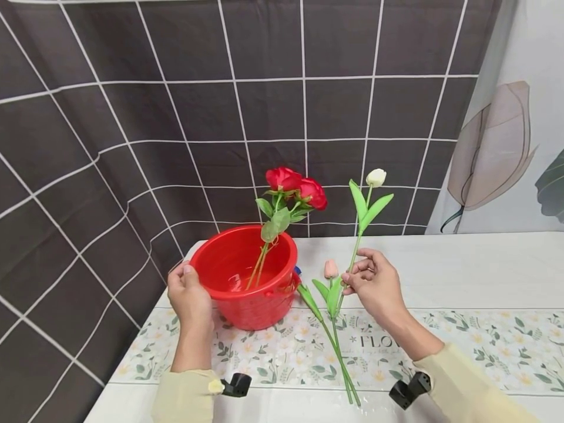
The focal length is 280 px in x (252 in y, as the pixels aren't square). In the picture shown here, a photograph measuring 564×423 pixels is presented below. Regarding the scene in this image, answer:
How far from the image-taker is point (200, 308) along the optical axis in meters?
0.42

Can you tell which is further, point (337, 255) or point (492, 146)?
point (337, 255)

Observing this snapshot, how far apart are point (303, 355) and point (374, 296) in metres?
0.21

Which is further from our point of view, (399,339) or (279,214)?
(279,214)

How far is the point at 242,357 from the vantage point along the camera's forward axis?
504 millimetres

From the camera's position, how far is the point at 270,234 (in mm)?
535

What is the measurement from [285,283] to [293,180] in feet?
0.72

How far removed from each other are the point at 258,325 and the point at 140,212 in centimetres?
37.9

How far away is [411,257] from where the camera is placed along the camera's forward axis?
2.084 feet

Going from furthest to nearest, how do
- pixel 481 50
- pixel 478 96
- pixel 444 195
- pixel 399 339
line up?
pixel 444 195
pixel 478 96
pixel 481 50
pixel 399 339

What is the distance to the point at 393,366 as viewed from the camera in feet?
1.47

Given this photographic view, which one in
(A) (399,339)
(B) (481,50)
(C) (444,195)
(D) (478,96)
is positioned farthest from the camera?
(C) (444,195)

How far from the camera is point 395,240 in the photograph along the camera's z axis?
0.69 metres

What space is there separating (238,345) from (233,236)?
0.735 feet

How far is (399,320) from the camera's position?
345mm

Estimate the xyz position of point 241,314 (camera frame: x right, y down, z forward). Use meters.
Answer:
(-0.076, 0.217, 0.531)

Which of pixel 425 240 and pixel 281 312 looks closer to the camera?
pixel 281 312

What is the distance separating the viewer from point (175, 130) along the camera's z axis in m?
0.58

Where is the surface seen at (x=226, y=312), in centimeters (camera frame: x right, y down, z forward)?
(-10.3, 21.0, 53.1)

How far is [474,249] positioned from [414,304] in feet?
0.78

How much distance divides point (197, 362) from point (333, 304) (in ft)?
0.88

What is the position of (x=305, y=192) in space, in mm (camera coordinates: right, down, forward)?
(50, -45, 574)

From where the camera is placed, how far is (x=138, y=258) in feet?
2.01
